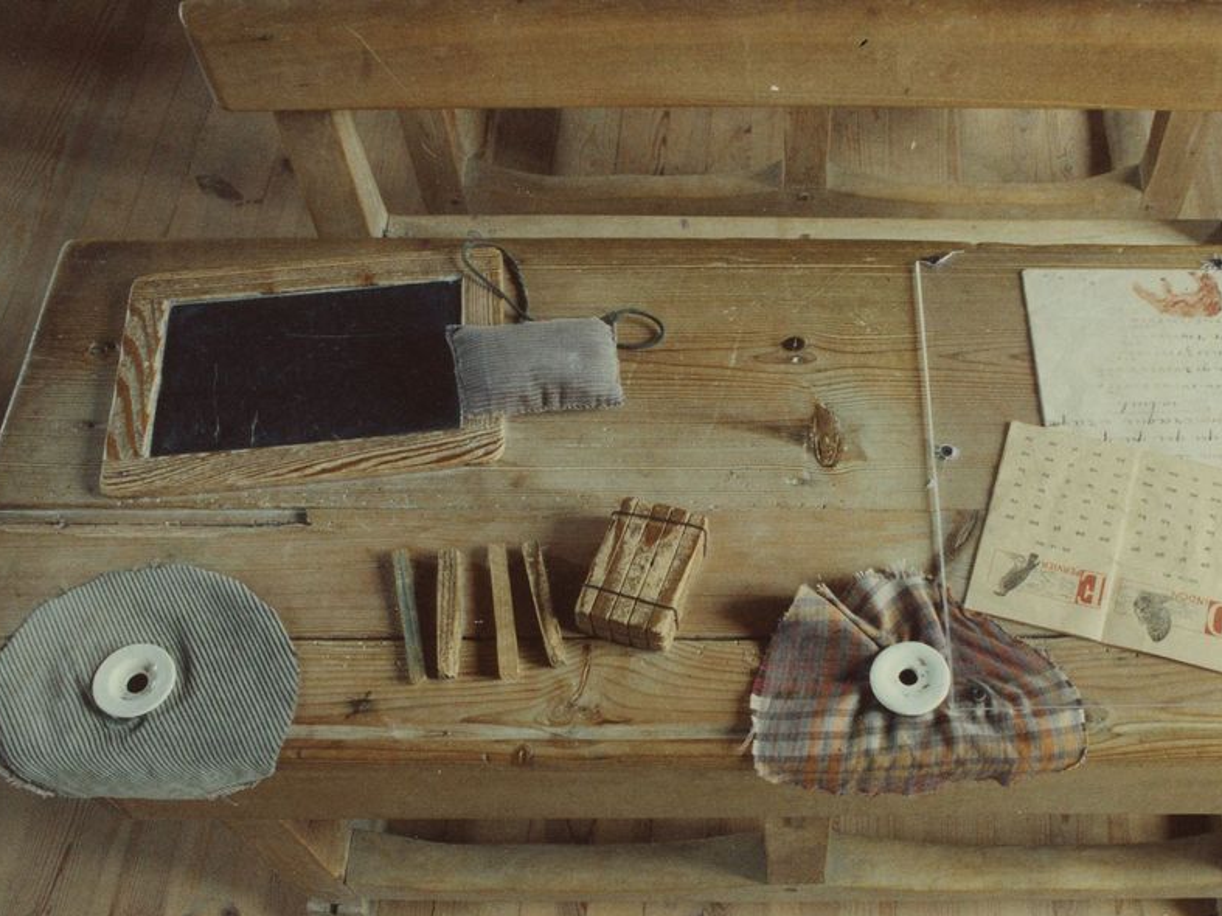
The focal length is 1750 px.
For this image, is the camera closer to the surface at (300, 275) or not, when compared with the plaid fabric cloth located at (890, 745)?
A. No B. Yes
A. No
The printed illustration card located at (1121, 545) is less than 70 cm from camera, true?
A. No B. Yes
A. No
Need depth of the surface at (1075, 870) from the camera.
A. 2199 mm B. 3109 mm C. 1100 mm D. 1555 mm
D. 1555 mm
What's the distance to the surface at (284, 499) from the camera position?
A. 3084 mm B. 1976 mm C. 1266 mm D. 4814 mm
C. 1266 mm
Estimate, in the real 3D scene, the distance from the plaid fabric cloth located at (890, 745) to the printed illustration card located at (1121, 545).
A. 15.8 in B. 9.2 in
B. 9.2 in
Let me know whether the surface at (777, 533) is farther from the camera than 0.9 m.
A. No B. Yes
B. Yes
